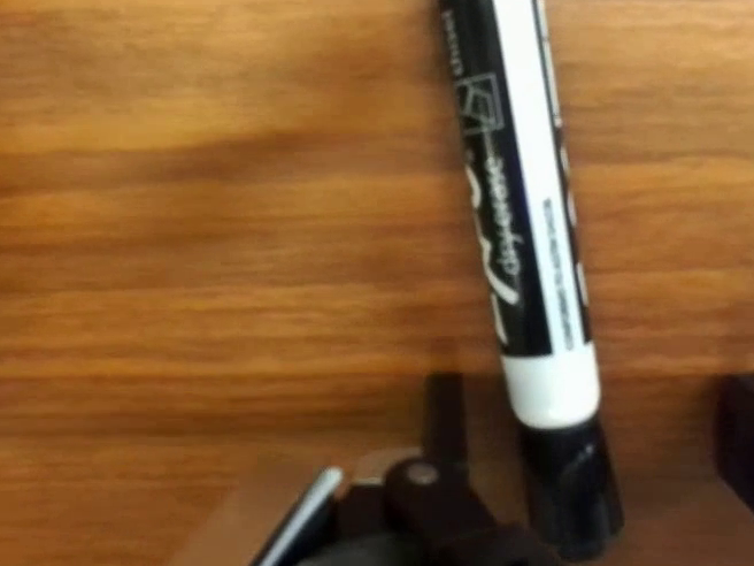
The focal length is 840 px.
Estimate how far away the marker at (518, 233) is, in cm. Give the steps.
Real size ≈ 1.8 cm
Opposite edges: (478, 241), (576, 223)
Apparent size = √((576 - 478)² + (241 - 223)²) = 100 px
Distance = focal length × real size / apparent size = 840 × 1.8 / 100 = 15.1 cm
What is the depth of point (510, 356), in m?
0.16
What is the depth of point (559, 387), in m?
0.16
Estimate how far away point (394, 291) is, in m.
0.17
